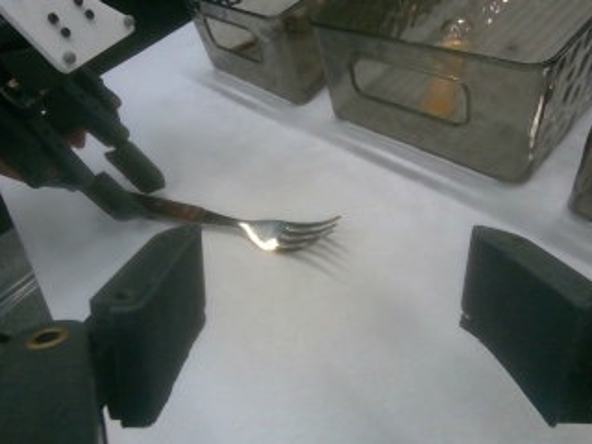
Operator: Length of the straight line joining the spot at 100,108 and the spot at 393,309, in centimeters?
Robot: Just about 22.6 cm.
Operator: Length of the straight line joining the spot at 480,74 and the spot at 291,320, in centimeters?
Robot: Just about 15.5 cm.
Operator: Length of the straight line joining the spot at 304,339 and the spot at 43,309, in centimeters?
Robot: Just about 125.8 cm.
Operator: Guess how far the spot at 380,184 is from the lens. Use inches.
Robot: 10.2 in, roughly.
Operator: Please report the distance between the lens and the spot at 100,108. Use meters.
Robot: The camera is 0.269 m from the spot at 100,108.
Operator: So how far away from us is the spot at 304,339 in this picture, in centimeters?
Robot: Depth: 20.3 cm.
